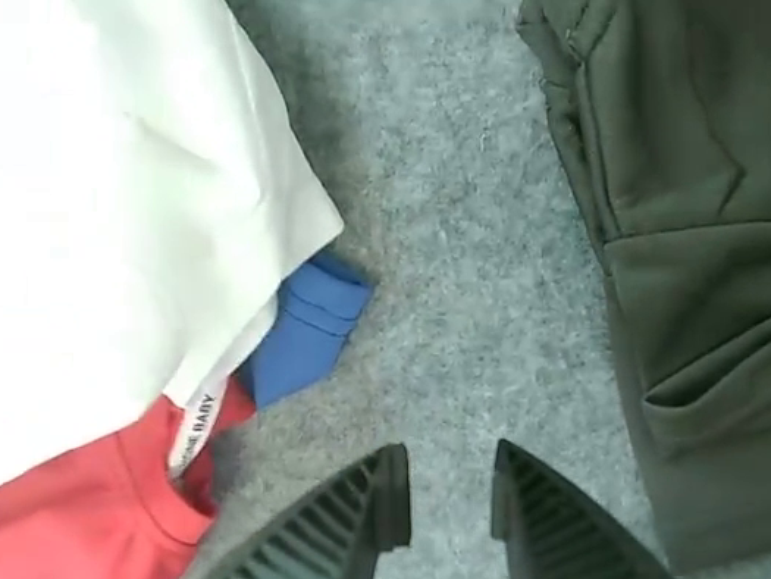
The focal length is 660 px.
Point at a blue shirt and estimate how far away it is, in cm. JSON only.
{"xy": [312, 331], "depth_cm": 20.7}
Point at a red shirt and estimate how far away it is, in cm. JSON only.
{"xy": [69, 559], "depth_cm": 20.9}
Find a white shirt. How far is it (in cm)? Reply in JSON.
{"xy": [96, 221], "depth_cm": 14.8}
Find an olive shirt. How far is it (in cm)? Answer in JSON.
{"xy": [743, 221], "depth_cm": 19.8}
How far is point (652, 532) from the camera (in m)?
0.218
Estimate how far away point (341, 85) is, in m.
0.204
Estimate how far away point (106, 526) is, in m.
0.208
